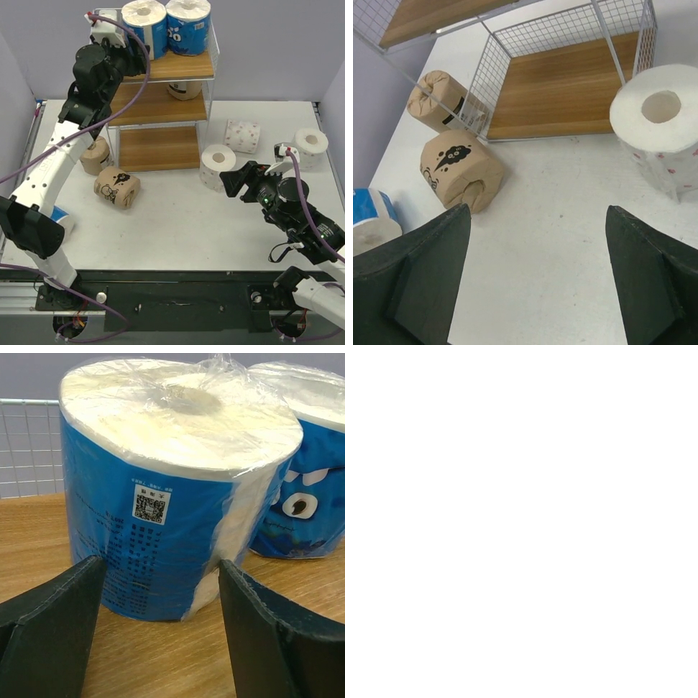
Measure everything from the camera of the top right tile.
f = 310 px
Say whether the upright white roll at pixel (668, 125) is less than 500 mm from the pincer tips. Write 1 for yes and 0 for no.
Answer:
1
Determine the left-right offset of the bottom board at pixel (565, 86) from the fingertips. Report lengths in mm. Reply in plain English.
Answer:
To be in line with the bottom board at pixel (565, 86), the fingertips should slide 42 mm right.
How far in the gripper's pointing direction does the bottom board at pixel (565, 86) lie beyond the fingertips (mm)? Reply in plain English.
Answer:
The remaining forward travel before the fingers are even with the bottom board at pixel (565, 86) is 383 mm.
